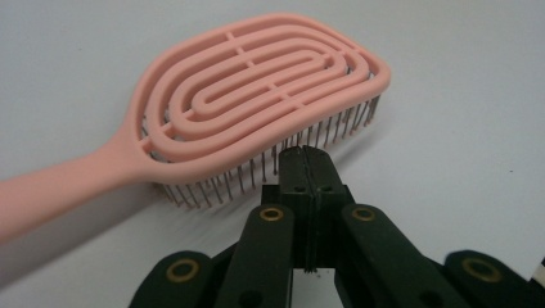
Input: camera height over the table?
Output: Approx. 4.8 in
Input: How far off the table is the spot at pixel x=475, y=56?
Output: Approx. 0.0 in
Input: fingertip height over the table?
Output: Approx. 0.7 in
